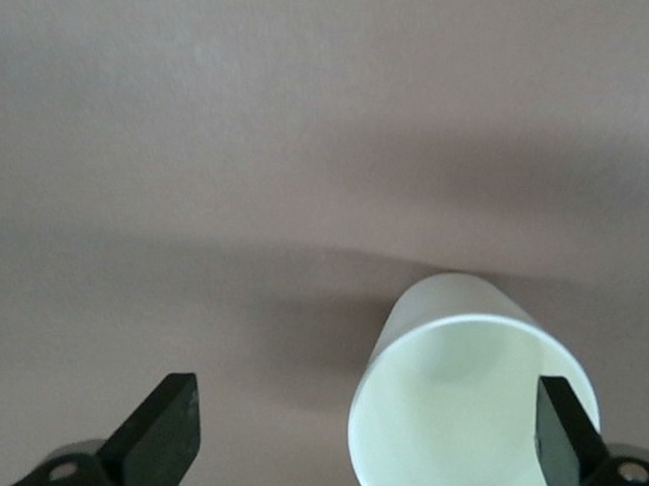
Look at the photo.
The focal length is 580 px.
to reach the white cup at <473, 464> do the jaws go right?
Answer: Yep.
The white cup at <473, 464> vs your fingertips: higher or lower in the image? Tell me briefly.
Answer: The white cup at <473, 464> is lower in the image.
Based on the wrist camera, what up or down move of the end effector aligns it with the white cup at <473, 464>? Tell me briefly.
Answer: Looks like 40 millimeters down.
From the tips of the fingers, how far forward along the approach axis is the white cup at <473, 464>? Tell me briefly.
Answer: 38 millimeters ahead.
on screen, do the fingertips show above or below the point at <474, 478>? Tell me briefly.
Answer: In the photo, the fingertips are above the point at <474, 478>.
